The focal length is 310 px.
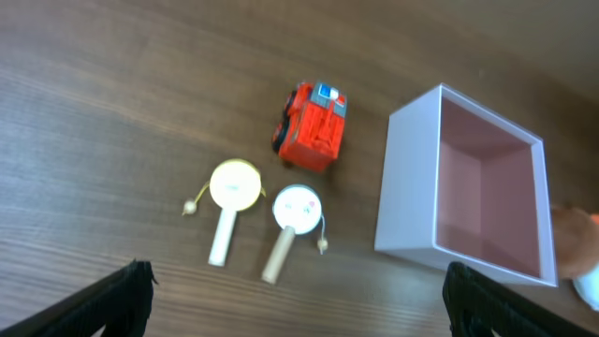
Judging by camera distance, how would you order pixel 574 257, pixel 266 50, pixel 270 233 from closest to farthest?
pixel 270 233
pixel 266 50
pixel 574 257

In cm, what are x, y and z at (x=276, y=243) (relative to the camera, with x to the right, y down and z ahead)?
(-2.4, 7.6, 30.6)

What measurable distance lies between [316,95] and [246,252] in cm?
17.2

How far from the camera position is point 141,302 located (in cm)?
8.9

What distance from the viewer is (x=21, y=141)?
0.833 ft

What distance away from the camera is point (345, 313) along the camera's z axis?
1.087ft

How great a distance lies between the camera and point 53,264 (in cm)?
24.2

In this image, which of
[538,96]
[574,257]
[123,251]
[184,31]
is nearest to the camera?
[123,251]

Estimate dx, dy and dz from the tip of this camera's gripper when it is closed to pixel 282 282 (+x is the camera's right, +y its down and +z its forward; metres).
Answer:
(-0.017, 0.083, 0.217)

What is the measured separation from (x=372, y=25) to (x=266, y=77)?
21.5 cm

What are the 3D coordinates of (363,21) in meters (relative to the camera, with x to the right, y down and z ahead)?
(0.098, -0.226, 0.465)

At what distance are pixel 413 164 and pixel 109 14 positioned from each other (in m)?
0.368

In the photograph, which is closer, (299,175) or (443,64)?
(299,175)

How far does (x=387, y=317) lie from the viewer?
1.150 ft

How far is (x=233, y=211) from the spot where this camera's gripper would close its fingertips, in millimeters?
210

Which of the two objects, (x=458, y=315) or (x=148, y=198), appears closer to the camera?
(x=458, y=315)

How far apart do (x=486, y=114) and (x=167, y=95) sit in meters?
0.382

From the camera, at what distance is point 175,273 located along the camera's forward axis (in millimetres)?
275

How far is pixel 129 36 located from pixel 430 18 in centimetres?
48.6

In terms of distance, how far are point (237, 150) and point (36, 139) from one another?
17.4 cm

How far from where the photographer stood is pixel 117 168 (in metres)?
0.278

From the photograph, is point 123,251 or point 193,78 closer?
point 123,251

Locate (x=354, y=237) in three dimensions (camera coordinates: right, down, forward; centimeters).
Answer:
(6.4, 8.1, 36.0)

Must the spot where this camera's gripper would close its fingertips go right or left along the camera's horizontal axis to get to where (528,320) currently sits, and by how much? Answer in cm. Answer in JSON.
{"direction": "right", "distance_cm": 4.8}

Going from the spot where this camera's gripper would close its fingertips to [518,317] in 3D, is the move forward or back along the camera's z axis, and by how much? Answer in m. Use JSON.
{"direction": "back", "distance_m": 0.032}

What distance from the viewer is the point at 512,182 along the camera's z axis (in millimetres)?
430

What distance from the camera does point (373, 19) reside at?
477 mm
